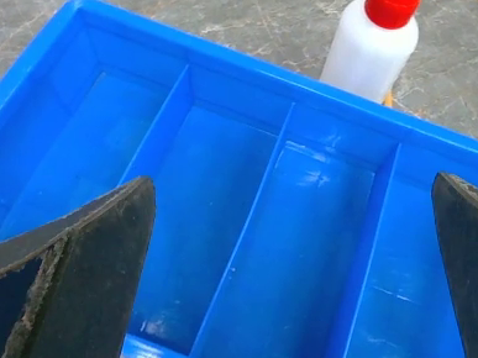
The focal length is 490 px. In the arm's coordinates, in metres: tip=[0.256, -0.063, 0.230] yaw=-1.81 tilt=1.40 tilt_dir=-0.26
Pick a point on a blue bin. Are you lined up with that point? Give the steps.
Blue bin: pixel (293, 293)
Spot straight below the gripper: (253, 308)
Offset right in the image: about 0.027 m
Offset up in the image: about 0.011 m
Image right, in the arm's axes = (cos(yaw), sin(yaw)) = (cos(-1.81), sin(-1.81)) = (-0.237, -0.972)
Image up, in the arm's axes = (-sin(yaw), cos(yaw)) = (0.972, -0.237)
Move = offset right * image right + offset up * image up = 0.027 * (-0.237, -0.972) + 0.011 * (0.972, -0.237) = (0.004, -0.029) m
Target = tip + move = (0.256, -0.063) + (0.004, -0.029) = (0.260, -0.092) m
Distance to move = sqrt(0.004^2 + (-0.029)^2) = 0.029 m
Lined up (within 0.02 m)? 0.029 >= 0.02, so no
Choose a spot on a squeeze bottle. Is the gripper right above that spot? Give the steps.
Squeeze bottle: pixel (374, 40)
Spot straight below the gripper: (253, 308)
Offset right in the image: about 0.070 m
Offset up in the image: about 0.160 m
Image right, in the arm's axes = (cos(yaw), sin(yaw)) = (cos(-1.81), sin(-1.81)) = (-0.237, -0.972)
Image up, in the arm's axes = (-sin(yaw), cos(yaw)) = (0.972, -0.237)
Move = offset right * image right + offset up * image up = 0.070 * (-0.237, -0.972) + 0.160 * (0.972, -0.237) = (0.139, -0.106) m
Target = tip + move = (0.256, -0.063) + (0.139, -0.106) = (0.395, -0.169) m
Distance to move = sqrt(0.139^2 + (-0.106)^2) = 0.175 m
Lined up (within 0.02 m)? 0.175 >= 0.02, so no
